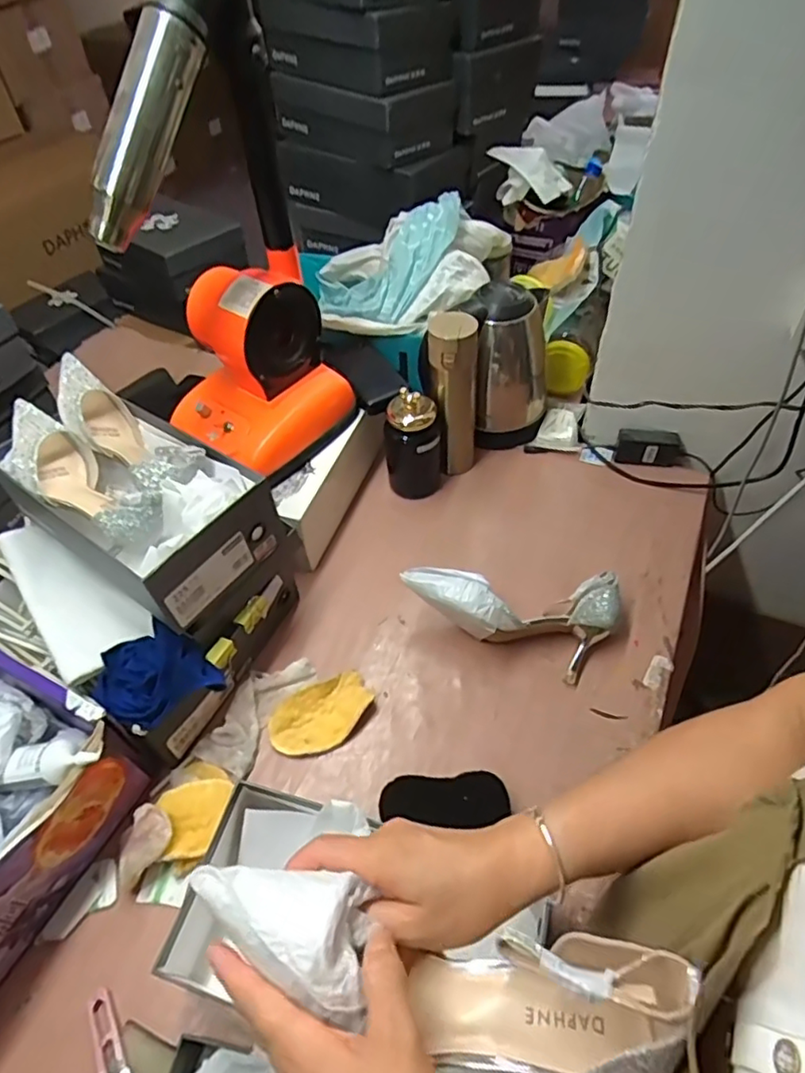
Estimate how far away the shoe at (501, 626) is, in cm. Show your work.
Opposite edges: (403, 582), (620, 589)
Real size parallel to the image plane: about 25.5 cm
Size in the image = sqrt((620 - 403)^2 + (589 - 582)^2) = 217 px
Focal length: about 610 px
Distance = focal length * real size / size in the image = 610 * 25.5 / 217 = 71.7 cm
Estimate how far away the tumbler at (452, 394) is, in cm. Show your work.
Opposite edges: (452, 311), (452, 476)
Real size parallel to the image plane: about 23.3 cm
Size in the image = 476 - 311 = 165 px
Distance = focal length * real size / size in the image = 610 * 23.3 / 165 = 86.1 cm
